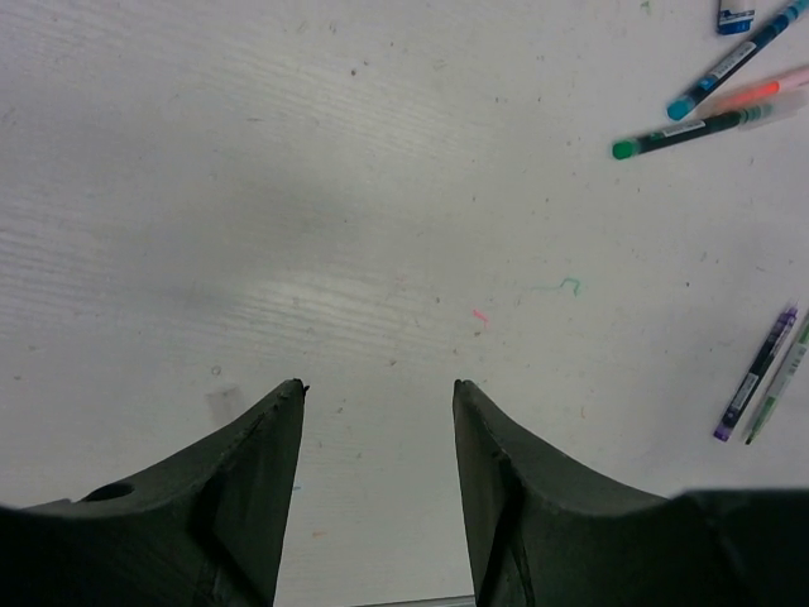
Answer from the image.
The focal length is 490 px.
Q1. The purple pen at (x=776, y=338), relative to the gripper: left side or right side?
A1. right

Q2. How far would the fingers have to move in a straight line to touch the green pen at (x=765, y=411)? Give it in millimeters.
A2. 397 mm

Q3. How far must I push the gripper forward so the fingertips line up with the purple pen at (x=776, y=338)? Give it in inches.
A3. 5.9 in

